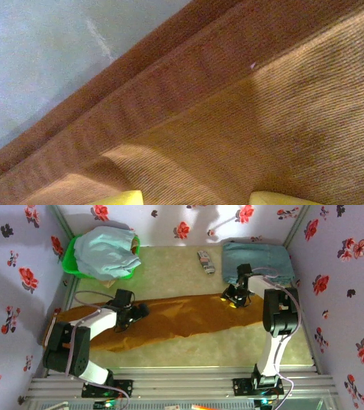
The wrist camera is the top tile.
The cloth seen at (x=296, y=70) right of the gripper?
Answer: Yes.
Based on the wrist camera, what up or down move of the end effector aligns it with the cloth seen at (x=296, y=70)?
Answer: 0.052 m up.
